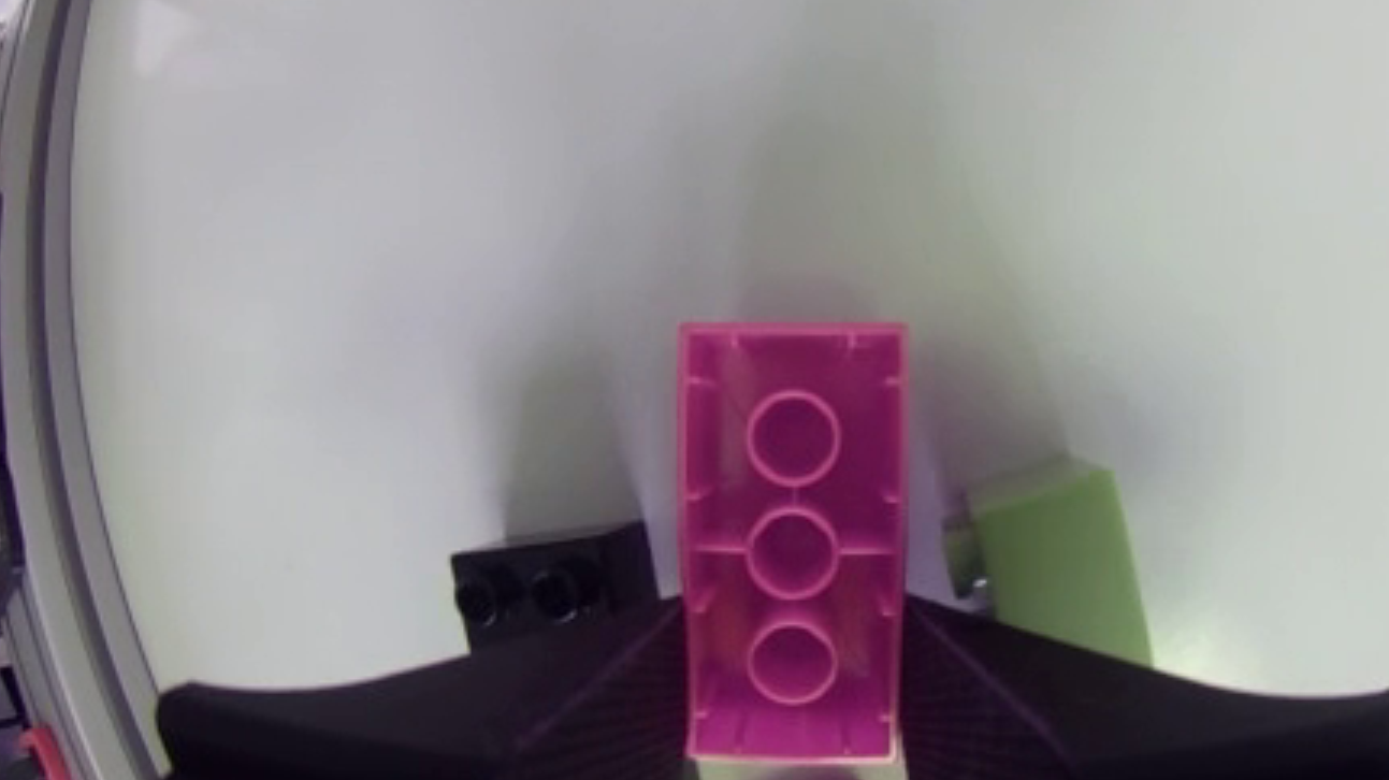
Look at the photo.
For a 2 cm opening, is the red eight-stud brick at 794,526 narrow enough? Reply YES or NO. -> NO.
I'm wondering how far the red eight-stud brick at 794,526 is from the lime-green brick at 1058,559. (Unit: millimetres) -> Approximately 37 mm.
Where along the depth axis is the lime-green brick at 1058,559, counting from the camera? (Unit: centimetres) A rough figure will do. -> Approximately 10 cm.
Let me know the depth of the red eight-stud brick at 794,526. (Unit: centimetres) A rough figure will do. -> Approximately 10 cm.
